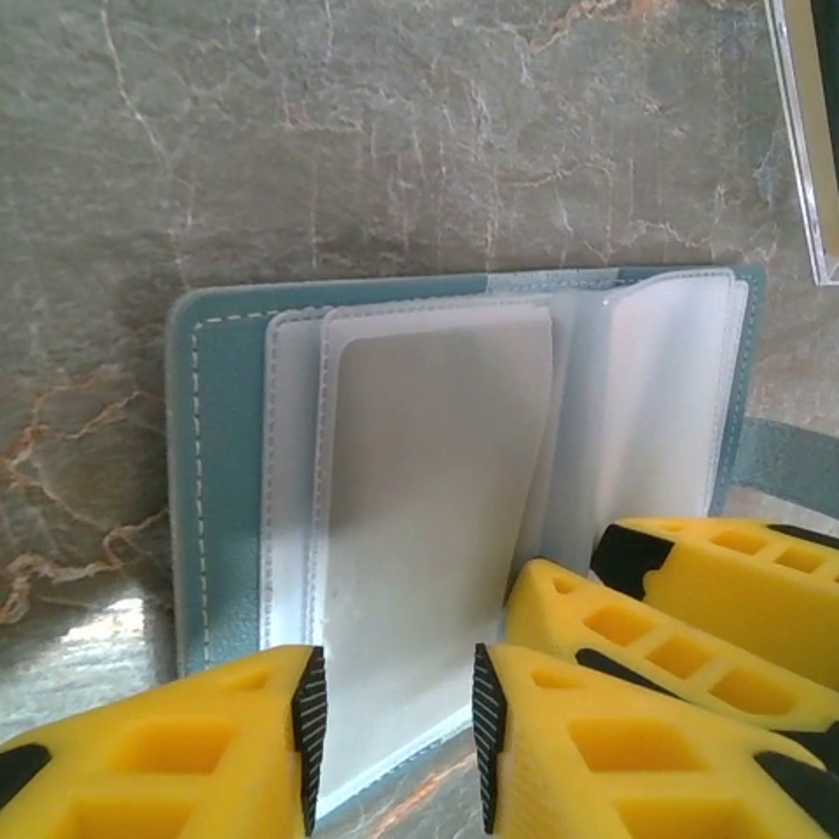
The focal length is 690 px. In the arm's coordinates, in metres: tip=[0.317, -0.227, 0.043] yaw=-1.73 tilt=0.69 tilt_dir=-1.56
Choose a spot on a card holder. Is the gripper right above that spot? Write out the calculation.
Card holder: pixel (215, 507)
Spot straight below the gripper: (302, 595)
Error right in the image: about -0.012 m
Error up in the image: about 0.019 m
Image right, in the arm's axes = (cos(yaw), sin(yaw)) = (cos(-1.73), sin(-1.73)) = (-0.159, -0.987)
Image up, in the arm's axes = (-sin(yaw), cos(yaw)) = (0.987, -0.159)
Move = error right * image right + error up * image up = -0.012 * (-0.159, -0.987) + 0.019 * (0.987, -0.159) = (0.021, 0.009) m
New position = tip + move = (0.317, -0.227) + (0.021, 0.009) = (0.338, -0.218) m
Distance to move = sqrt(0.021^2 + 0.009^2) = 0.023 m
Lined up (within 0.02 m)? 0.023 >= 0.02, so no
